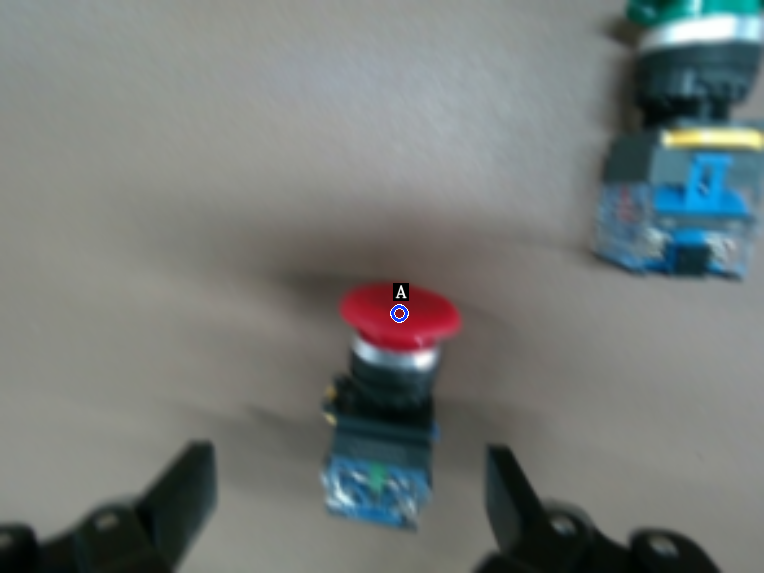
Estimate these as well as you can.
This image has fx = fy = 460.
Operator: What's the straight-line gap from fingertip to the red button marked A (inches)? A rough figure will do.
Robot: 2
